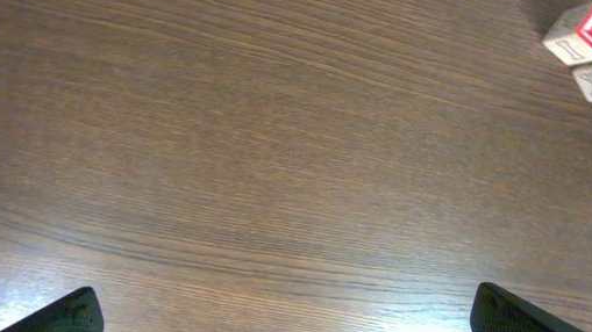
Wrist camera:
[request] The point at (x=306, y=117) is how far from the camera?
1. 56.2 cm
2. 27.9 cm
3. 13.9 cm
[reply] 2
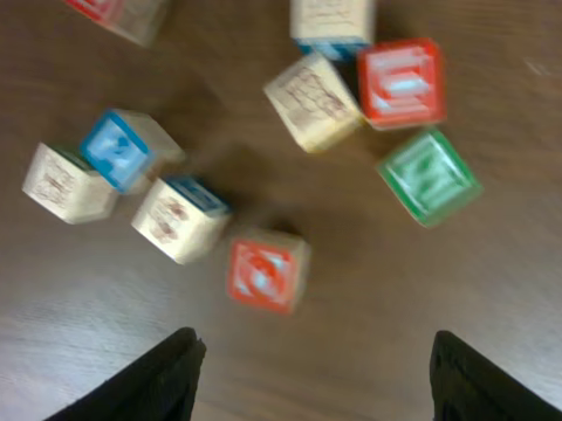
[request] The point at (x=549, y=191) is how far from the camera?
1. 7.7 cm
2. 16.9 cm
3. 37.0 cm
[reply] 2
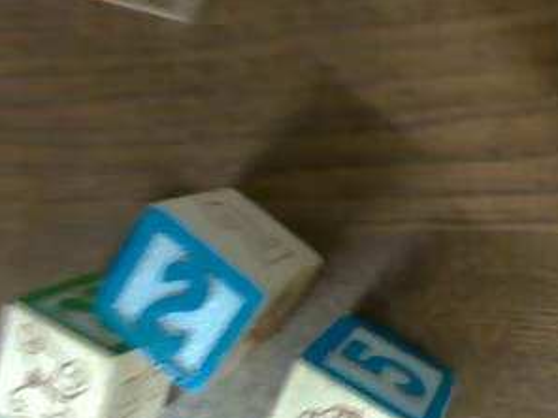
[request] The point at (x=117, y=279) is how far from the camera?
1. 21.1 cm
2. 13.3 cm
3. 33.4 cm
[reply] 2
